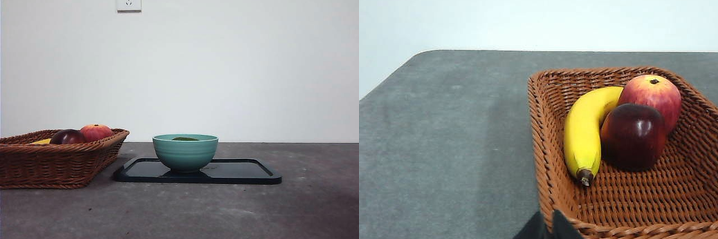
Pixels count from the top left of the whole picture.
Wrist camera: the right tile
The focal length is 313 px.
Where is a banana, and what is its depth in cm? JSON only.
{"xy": [585, 134], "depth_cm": 31.8}
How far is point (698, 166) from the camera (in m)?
0.329
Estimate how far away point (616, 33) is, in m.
0.714
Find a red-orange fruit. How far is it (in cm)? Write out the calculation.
Pixel: (653, 95)
Edge pixels: (627, 82), (679, 115)
Size in the image = √((679 - 627)² + (115 - 82)²) = 62 px
Real size ≈ 6.9 cm
Depth = focal length × real size / size in the image = 313 × 6.9 / 62 = 34.8 cm
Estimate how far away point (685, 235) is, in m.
0.198
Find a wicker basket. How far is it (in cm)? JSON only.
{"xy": [647, 230], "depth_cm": 19.8}
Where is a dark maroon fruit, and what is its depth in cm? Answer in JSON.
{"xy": [633, 134], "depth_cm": 30.4}
